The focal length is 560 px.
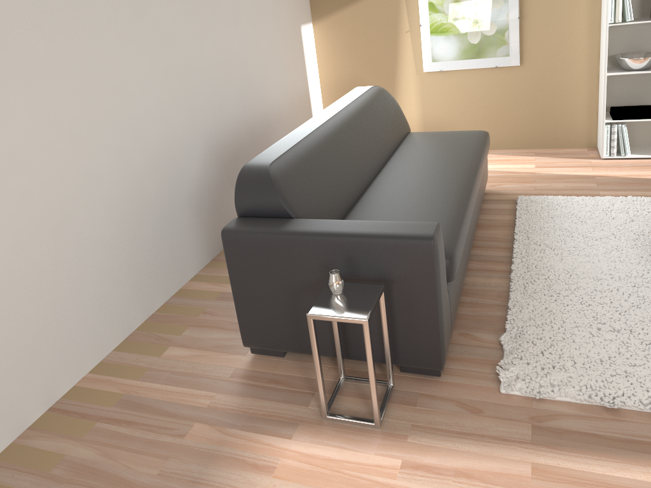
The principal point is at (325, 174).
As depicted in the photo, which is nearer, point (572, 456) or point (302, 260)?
point (572, 456)

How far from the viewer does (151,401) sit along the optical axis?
236 cm

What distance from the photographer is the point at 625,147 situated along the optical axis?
4.38 m

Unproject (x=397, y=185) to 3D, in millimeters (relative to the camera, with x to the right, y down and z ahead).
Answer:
(397, 58, 3105)

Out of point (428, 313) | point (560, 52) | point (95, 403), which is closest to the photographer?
point (428, 313)

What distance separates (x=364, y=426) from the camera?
2.08 metres

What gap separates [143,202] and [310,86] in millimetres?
2537

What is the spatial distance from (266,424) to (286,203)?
0.88 m

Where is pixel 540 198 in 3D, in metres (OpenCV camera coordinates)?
(1.46, 0.16, 3.80)

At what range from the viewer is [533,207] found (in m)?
3.68

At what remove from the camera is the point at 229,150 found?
12.5 ft

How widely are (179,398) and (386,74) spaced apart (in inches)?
140

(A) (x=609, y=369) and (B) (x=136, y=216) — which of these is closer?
(A) (x=609, y=369)

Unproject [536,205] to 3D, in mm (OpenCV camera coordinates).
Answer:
(1397, 203, 3699)

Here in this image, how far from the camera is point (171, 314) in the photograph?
3025 mm

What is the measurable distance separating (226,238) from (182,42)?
1.49 metres

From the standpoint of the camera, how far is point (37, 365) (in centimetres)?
235

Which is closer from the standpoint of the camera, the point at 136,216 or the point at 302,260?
the point at 302,260

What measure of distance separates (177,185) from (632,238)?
259cm

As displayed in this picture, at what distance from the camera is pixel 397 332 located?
223 centimetres

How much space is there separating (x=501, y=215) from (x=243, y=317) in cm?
199

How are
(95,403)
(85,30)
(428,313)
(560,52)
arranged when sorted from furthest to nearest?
(560,52), (85,30), (95,403), (428,313)

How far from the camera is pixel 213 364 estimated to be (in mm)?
2557
